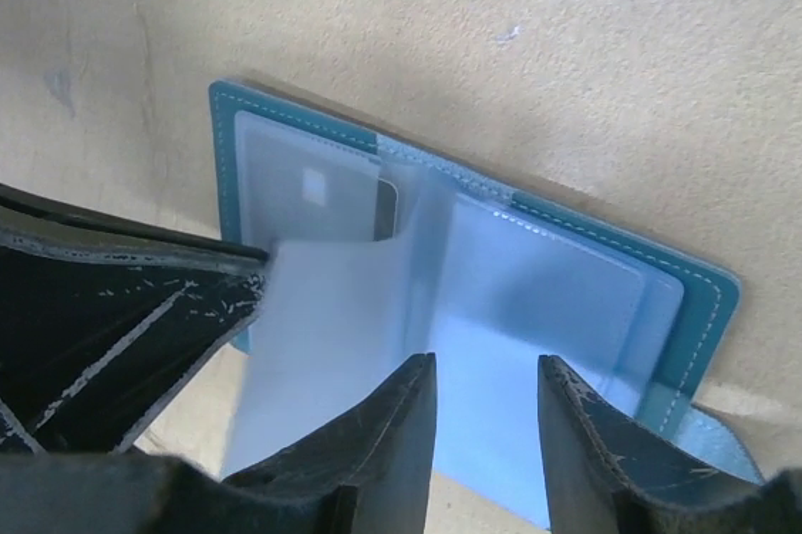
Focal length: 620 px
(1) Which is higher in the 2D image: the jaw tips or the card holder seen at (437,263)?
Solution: In the 2D image, the card holder seen at (437,263) appears higher than the jaw tips.
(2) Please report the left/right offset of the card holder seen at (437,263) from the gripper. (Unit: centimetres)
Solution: For the card holder seen at (437,263): 1.3 centimetres to the left.
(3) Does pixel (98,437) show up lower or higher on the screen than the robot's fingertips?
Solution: In the photo, pixel (98,437) appears lower than the robot's fingertips.
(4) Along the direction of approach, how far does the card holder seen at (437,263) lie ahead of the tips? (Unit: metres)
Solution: It's 0.035 metres.
